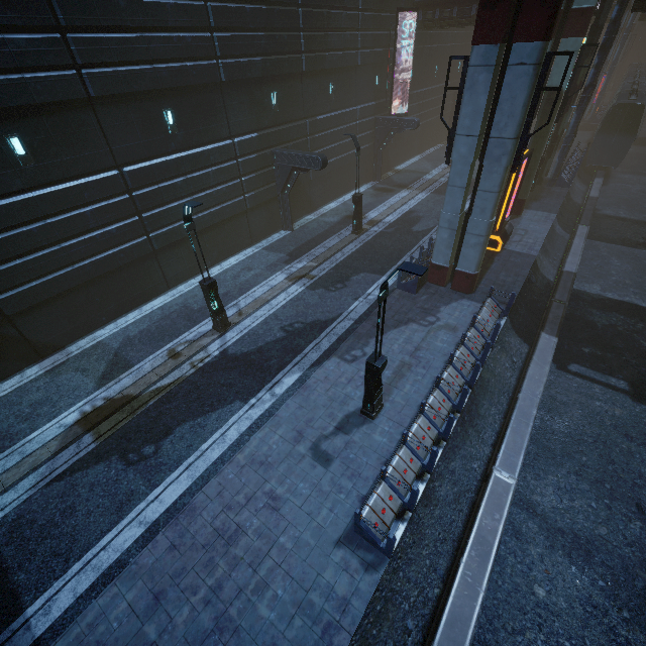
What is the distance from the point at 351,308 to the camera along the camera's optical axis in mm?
15031

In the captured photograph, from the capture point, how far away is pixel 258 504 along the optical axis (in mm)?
8680

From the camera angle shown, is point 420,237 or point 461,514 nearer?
point 461,514

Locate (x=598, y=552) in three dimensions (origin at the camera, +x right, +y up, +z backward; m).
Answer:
(7.17, -5.98, -8.41)

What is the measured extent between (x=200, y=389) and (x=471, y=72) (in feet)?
47.3

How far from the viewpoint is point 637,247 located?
20141mm

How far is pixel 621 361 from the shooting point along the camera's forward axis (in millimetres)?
13242

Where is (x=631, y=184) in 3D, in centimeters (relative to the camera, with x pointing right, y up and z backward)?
(2727, 1227, -2856)

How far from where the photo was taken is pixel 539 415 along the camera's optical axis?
37.9 feet

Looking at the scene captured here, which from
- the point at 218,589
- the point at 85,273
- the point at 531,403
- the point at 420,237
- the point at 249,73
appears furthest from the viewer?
the point at 420,237

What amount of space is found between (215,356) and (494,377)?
1095 cm

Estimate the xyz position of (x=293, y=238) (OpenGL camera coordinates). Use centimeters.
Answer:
(-193, 546, -2092)

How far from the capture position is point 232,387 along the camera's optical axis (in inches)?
464

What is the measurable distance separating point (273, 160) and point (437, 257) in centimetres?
1129

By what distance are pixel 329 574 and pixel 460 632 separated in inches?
116

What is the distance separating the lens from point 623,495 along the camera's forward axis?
943cm

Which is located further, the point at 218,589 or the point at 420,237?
the point at 420,237

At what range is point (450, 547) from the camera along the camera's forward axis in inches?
338

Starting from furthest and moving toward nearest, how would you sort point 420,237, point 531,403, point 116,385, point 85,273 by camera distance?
point 420,237
point 85,273
point 116,385
point 531,403

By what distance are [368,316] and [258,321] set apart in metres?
4.97

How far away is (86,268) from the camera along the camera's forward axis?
43.7 ft

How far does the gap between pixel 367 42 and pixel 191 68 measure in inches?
578

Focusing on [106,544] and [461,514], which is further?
[461,514]
